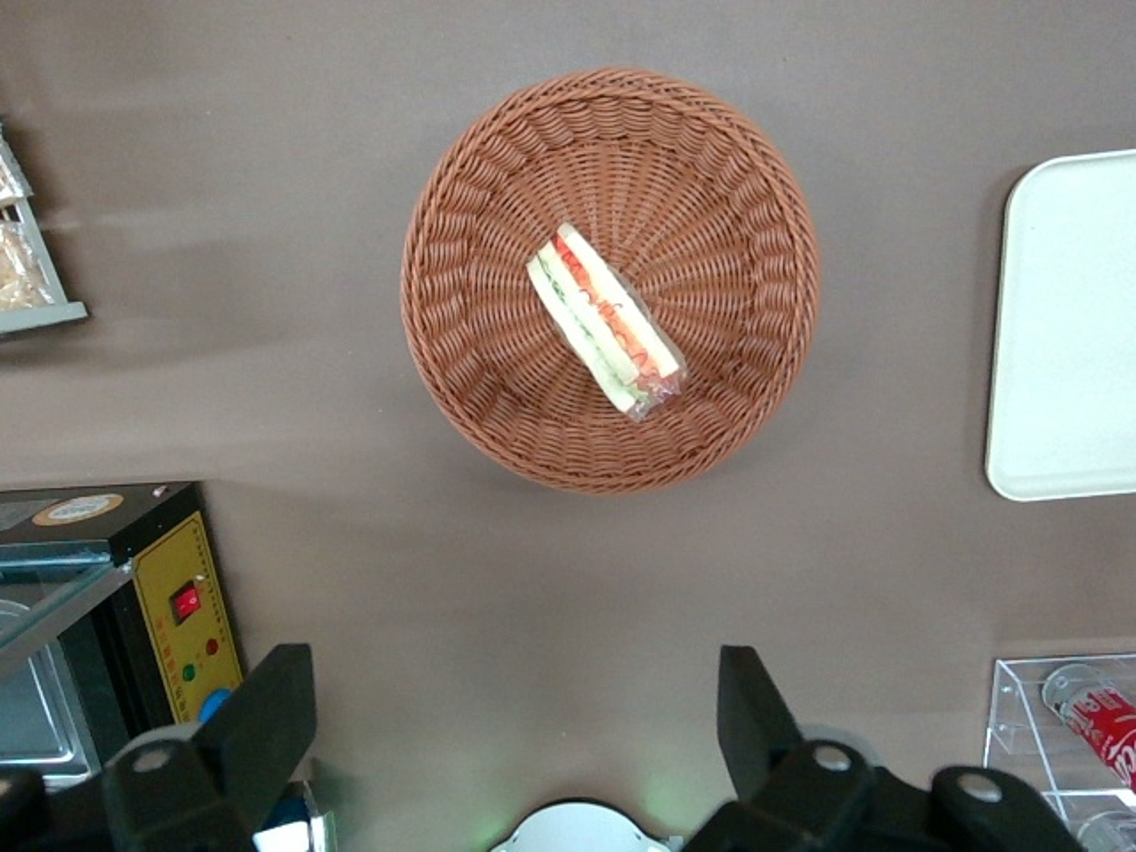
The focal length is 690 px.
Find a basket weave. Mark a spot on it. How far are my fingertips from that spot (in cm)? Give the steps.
Where the fingertips would meet: at (521, 655), depth ≈ 16.3 cm
Basket weave: at (671, 185), depth ≈ 49.7 cm
Ahead = object depth - fingertip depth = 49.7 - 16.3 = 33.4 cm
Right of the fingertips ≈ 8.4 cm
Down from the fingertips ≈ -23.3 cm
Straight-line distance = sqrt(ahead^2 + right^2 + down^2) = sqrt(33.4^2 + 8.4^2 + (-23.3)^2) = 41.6 cm
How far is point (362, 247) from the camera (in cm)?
53.3
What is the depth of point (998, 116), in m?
0.49
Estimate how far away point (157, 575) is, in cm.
52.6
